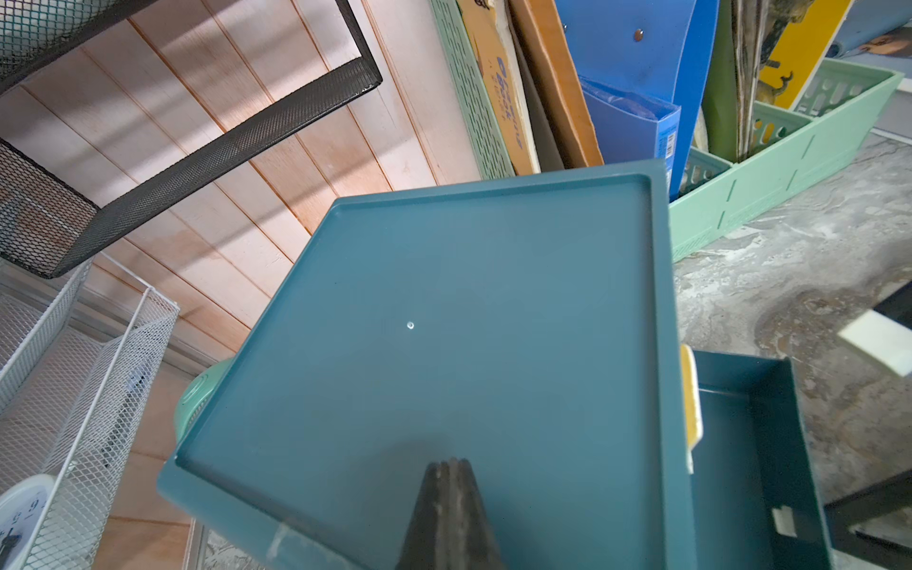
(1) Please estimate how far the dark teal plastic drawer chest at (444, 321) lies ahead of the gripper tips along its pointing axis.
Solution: ~55 millimetres.
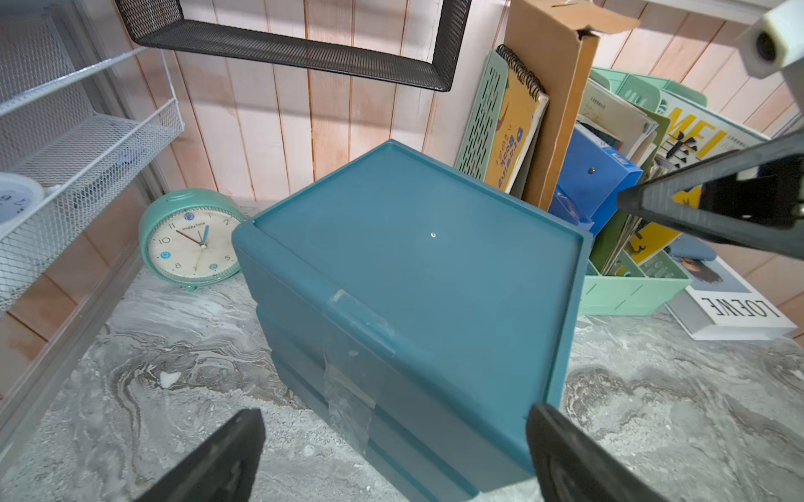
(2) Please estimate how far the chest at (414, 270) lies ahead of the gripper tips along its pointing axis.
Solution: ~92 millimetres.
